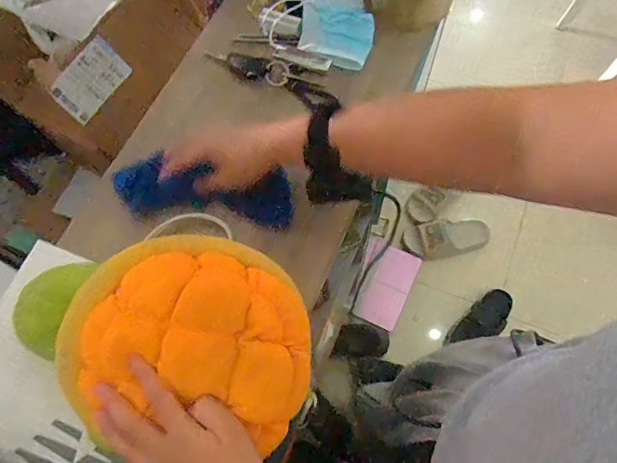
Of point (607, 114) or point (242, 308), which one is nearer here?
point (607, 114)

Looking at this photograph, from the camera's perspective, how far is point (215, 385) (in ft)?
1.180

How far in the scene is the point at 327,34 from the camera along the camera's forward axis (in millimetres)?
590

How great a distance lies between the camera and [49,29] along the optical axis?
27.56 inches

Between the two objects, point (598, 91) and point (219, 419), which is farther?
point (219, 419)

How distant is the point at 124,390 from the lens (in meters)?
0.366

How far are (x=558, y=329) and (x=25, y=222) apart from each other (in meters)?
1.504

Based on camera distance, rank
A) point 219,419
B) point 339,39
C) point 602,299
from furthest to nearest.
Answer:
point 602,299
point 339,39
point 219,419

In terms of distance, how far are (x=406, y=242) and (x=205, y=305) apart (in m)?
1.169

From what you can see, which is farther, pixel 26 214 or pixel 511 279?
pixel 511 279

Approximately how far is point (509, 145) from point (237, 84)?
1.260 ft

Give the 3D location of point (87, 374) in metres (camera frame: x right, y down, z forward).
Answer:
(-0.190, 0.123, 0.374)

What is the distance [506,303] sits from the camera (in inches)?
50.93

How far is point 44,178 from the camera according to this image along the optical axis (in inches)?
40.45

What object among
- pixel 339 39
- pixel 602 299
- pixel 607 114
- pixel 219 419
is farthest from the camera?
pixel 602 299

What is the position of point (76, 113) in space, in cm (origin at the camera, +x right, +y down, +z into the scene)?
(-39.2, -19.9, 73.5)

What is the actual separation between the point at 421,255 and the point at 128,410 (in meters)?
1.227

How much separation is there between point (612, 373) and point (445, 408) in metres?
0.254

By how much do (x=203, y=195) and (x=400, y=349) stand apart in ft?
3.595

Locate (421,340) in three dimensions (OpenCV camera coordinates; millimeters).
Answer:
(367, 355, 1414)

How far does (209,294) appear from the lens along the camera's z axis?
0.369 metres

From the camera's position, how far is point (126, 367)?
369 millimetres

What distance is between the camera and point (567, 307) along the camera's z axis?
134.3 cm
